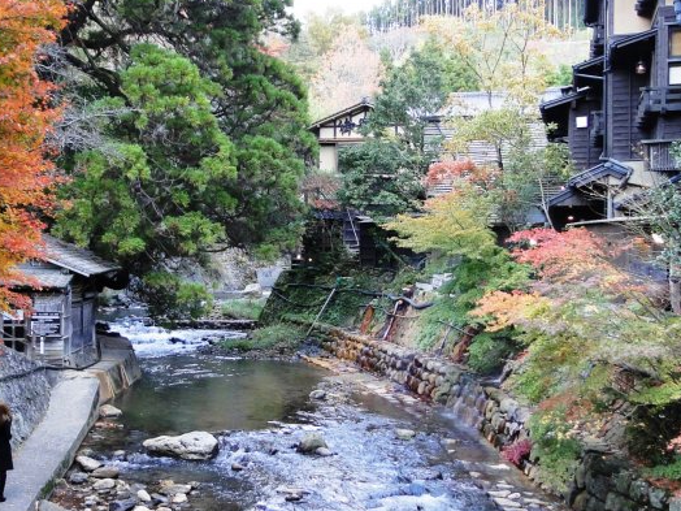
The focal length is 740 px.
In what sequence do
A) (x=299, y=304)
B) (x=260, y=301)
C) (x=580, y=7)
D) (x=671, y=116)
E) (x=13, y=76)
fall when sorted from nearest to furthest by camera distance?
(x=13, y=76) → (x=671, y=116) → (x=299, y=304) → (x=260, y=301) → (x=580, y=7)

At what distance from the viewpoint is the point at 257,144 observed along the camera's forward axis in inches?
913

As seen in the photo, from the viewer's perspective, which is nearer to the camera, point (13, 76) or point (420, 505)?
point (13, 76)

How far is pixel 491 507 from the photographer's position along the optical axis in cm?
1236

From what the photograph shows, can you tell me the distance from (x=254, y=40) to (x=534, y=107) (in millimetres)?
9968

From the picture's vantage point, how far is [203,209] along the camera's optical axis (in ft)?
74.2

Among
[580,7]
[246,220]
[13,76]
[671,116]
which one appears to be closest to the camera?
[13,76]

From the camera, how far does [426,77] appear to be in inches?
1273

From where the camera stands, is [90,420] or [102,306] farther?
[102,306]

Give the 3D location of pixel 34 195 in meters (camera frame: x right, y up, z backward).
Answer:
(-3.61, 0.71, -8.37)

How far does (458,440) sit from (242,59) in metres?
13.7

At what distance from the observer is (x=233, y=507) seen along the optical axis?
12.0 meters

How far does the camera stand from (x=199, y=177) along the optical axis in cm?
2088

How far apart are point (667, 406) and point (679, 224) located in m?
4.29

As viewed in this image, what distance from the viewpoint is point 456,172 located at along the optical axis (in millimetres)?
24017

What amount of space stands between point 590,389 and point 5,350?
39.1 ft

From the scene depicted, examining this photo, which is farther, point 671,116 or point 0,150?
point 671,116

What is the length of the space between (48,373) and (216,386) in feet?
18.0

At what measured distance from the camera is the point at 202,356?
28114mm

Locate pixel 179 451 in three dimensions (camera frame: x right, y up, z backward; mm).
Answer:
(-3255, -3976, -14610)

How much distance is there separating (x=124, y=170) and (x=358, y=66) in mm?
53029

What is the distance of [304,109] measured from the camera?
2560 centimetres

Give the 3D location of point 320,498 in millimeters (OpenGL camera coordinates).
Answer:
(-359, -4121, -12482)
